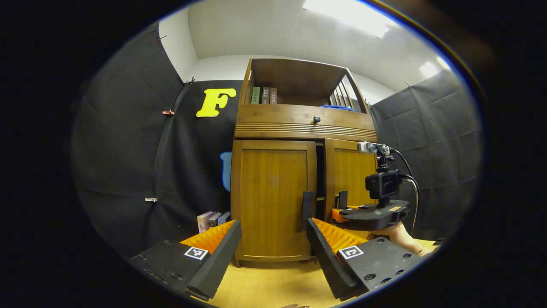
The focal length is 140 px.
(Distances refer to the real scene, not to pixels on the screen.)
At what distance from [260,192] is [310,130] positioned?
0.29 metres

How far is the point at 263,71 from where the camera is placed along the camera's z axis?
0.71 metres

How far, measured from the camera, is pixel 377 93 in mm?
1669

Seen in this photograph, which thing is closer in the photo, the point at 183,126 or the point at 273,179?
the point at 273,179

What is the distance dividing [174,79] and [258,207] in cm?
127.4

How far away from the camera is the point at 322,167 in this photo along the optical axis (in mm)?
448

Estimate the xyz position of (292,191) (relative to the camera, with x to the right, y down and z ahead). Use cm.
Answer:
(6.6, 12.9, 41.7)

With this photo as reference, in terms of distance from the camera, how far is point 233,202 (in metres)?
0.39

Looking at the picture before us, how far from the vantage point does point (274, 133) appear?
446mm

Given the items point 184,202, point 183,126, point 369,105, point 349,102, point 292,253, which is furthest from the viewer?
point 369,105

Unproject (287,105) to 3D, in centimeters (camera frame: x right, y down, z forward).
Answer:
(5.9, -21.8, 48.0)

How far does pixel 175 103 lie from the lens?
2.817 feet

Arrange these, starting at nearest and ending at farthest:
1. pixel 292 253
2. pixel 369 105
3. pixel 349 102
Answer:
pixel 292 253 < pixel 349 102 < pixel 369 105

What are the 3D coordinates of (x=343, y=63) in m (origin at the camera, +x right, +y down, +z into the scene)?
(1.222, -1.809, 1.577)

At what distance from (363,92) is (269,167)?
7.309 ft

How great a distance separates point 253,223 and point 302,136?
36.5 cm

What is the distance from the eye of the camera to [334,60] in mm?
1585

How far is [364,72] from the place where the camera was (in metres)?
1.65

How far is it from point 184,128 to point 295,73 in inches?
35.01

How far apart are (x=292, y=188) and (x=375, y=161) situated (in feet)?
1.16

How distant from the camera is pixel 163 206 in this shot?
2.226 feet

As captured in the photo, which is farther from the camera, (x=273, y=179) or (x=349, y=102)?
(x=349, y=102)

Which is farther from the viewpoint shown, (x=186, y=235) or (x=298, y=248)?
(x=186, y=235)
